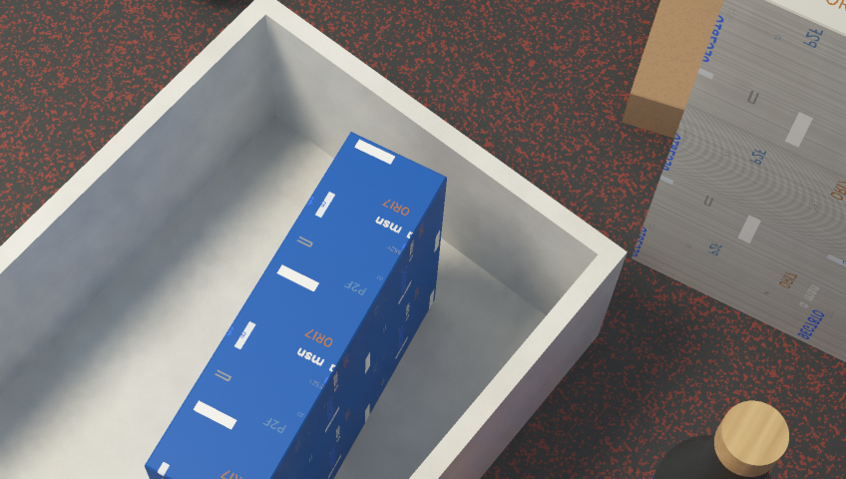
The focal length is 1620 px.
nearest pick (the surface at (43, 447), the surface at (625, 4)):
the surface at (43, 447)
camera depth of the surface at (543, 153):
103.7 centimetres
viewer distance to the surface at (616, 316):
99.0 centimetres
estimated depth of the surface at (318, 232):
82.5 centimetres
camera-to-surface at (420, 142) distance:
92.1 centimetres
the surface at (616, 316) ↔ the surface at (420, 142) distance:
17.2 centimetres
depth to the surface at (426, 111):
90.9 centimetres
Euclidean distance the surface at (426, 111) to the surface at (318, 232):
12.2 centimetres
